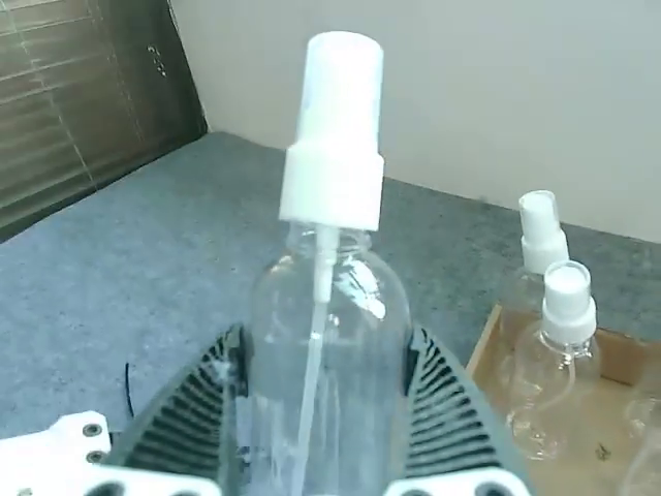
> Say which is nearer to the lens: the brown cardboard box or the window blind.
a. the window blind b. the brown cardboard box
b.
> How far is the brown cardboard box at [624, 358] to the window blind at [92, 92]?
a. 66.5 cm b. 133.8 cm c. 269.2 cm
a.
